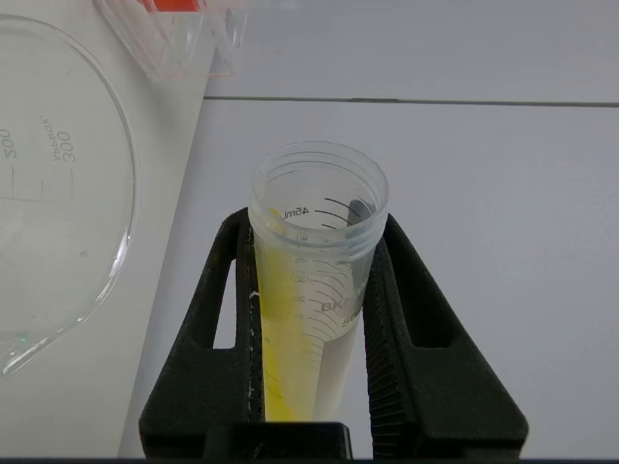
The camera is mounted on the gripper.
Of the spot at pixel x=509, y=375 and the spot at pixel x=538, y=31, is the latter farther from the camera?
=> Yes.
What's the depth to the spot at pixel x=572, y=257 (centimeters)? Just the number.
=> 35.1
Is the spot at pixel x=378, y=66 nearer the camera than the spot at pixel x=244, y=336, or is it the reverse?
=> spot at pixel x=244, y=336
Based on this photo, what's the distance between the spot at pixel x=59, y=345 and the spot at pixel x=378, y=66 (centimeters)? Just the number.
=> 37.1
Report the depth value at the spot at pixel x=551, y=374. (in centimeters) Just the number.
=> 32.6
